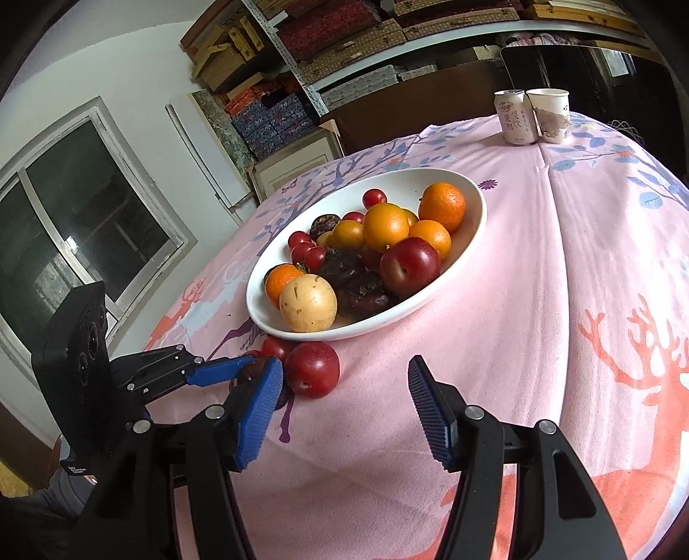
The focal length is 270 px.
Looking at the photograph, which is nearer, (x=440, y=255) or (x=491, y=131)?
(x=440, y=255)

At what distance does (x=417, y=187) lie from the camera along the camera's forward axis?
30.0 centimetres

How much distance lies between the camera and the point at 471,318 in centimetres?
16.4

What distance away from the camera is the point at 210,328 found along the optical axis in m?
0.33

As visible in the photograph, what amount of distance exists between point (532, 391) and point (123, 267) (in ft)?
5.11

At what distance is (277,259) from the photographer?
32.4 centimetres

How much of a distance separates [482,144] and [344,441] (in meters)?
0.47

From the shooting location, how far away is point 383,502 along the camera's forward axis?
0.10 m

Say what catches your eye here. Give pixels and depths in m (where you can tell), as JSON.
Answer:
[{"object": "drink can", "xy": [514, 116], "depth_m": 0.276}, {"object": "red plum", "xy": [311, 368], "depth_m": 0.161}, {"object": "white oval plate", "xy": [430, 179]}, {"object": "paper cup", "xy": [551, 114]}]

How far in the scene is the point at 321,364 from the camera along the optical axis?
0.16 metres

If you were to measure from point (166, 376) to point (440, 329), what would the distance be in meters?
0.20

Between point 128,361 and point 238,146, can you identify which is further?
point 238,146

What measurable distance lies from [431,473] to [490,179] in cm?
31.4

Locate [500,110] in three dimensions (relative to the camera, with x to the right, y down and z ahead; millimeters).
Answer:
(242, -289, 291)

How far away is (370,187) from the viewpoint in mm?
337

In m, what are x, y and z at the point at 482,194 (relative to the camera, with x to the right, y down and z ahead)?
(0.117, -0.085, 0.196)

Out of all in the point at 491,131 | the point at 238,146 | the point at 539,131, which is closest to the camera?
the point at 539,131

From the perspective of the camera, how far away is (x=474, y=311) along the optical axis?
0.17 m
